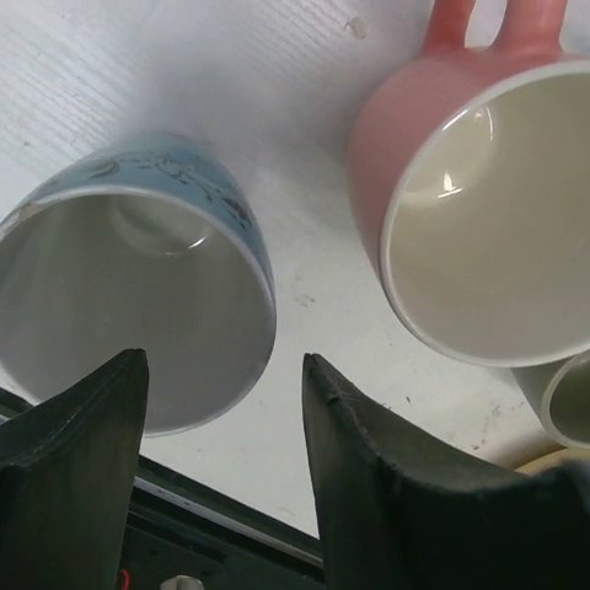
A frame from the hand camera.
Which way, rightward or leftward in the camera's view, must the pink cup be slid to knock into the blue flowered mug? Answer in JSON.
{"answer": "leftward"}
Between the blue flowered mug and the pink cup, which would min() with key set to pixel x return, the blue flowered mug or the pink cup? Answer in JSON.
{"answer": "the blue flowered mug"}
